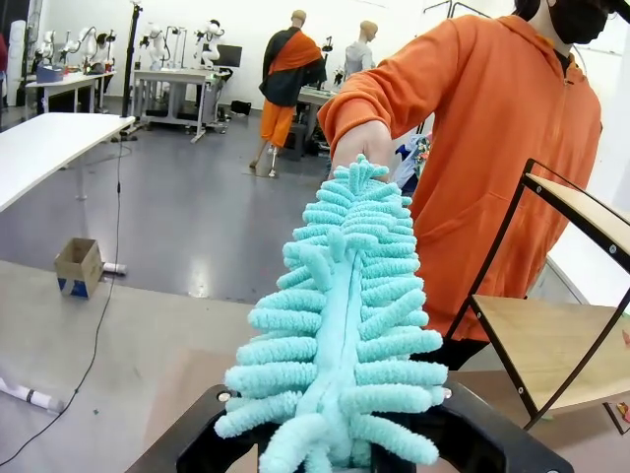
Between the point at (435, 417) and the point at (104, 209), the one that comes first in depth is the point at (435, 417).
Between the point at (160, 93) and the point at (294, 380), the nearer to the camera turns out to be the point at (294, 380).
Depth-wise, of the duster located at (340, 326) and the point at (75, 342), the nearer is the duster located at (340, 326).
The z-distance from the camera to the point at (585, 369) is 35 centimetres.
